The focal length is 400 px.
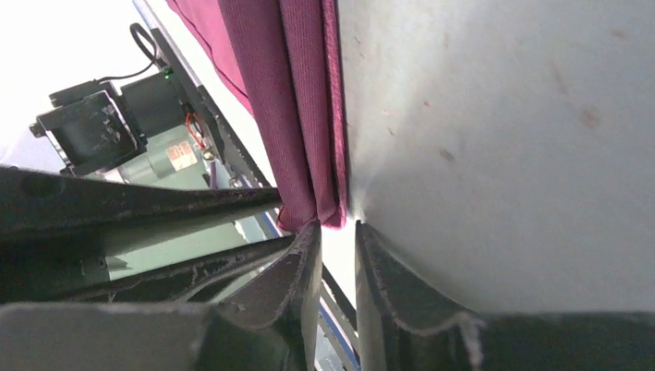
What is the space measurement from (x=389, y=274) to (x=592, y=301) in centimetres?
4.2

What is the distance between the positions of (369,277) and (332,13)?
0.063m

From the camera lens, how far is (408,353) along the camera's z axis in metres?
0.046

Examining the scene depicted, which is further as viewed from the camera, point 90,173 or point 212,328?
point 90,173

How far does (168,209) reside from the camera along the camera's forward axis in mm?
129

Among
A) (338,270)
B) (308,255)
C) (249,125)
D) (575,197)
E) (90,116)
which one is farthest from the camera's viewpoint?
(90,116)

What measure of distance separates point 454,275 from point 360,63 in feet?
0.195

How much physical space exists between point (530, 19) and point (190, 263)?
4.57 inches

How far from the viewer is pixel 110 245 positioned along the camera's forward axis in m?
0.135

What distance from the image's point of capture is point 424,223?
0.346 feet

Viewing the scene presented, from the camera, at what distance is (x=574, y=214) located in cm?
6.0

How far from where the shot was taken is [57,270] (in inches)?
5.53

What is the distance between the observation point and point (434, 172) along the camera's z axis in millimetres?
90

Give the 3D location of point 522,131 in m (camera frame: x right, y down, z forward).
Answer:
(0.031, -0.009, 0.061)

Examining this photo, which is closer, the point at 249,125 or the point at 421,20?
the point at 421,20

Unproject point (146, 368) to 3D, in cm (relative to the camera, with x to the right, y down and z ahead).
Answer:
(-1.4, 1.4, 3.1)

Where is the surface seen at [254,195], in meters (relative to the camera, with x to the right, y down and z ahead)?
(-0.027, 0.004, 0.151)

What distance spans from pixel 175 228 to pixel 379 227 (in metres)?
0.070

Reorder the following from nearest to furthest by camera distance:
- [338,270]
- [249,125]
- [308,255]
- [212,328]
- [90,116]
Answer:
1. [212,328]
2. [308,255]
3. [338,270]
4. [249,125]
5. [90,116]

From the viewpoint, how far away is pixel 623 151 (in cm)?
4.8

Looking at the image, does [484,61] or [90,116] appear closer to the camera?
[484,61]

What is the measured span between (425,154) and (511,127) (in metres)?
0.028

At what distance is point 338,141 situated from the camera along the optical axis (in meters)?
0.124
